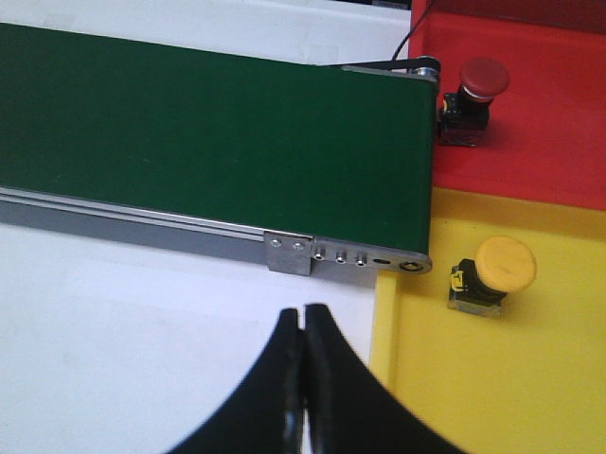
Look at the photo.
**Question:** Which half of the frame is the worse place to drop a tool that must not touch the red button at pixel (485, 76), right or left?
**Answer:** right

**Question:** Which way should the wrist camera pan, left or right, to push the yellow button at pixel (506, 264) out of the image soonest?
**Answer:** left

